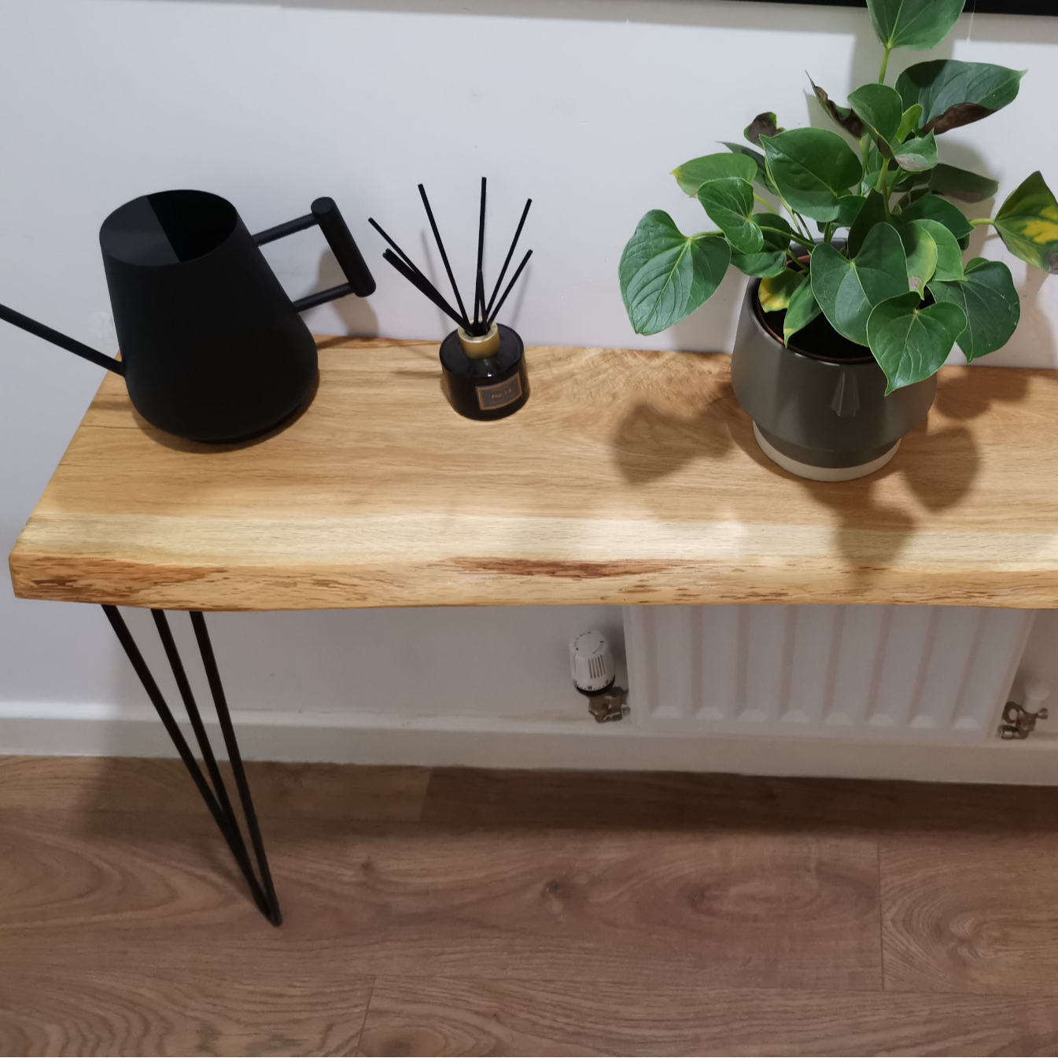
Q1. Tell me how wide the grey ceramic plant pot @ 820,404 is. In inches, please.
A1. 6.1

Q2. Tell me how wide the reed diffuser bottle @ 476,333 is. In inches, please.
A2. 2.5

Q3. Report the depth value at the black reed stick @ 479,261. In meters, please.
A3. 1.331

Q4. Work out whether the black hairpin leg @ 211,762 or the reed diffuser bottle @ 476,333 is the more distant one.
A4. black hairpin leg

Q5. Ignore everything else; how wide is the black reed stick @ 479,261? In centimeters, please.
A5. 0.4

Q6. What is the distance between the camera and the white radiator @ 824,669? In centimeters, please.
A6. 163.5

